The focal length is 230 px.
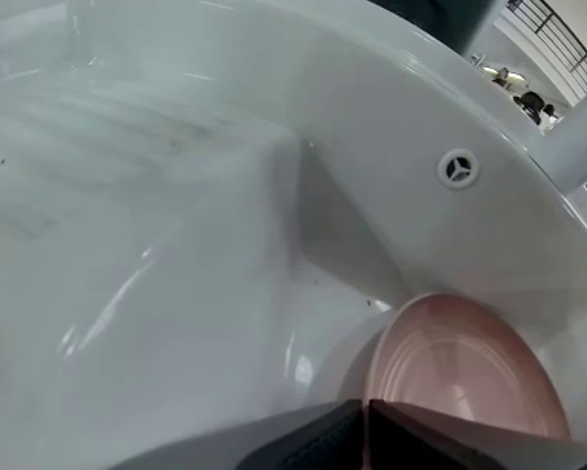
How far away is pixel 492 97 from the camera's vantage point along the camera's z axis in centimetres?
15.4

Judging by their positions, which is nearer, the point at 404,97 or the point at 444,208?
the point at 404,97

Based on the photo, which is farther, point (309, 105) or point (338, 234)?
point (338, 234)

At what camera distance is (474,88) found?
6.14 inches

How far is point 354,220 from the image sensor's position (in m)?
0.166

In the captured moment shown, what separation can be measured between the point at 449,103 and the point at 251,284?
157 mm

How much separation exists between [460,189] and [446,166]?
20mm

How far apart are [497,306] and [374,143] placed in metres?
0.196

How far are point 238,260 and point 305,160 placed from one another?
0.075 meters

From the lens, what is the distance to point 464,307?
14.8 cm

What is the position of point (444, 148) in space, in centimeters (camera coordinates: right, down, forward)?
(9.1, -6.0, 12.6)

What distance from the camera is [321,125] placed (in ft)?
0.464

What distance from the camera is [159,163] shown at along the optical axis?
103mm

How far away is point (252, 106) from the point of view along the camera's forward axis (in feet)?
0.468

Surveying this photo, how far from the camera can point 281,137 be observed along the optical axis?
0.462ft

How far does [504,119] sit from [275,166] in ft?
0.695

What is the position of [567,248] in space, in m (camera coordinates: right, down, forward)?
(0.239, -0.005, 0.116)

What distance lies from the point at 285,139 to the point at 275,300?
0.318ft

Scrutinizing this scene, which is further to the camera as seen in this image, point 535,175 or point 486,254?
point 486,254

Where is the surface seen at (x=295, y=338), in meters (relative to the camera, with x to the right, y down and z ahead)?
(-0.001, 0.064, 0.135)

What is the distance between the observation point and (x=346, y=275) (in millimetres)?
177
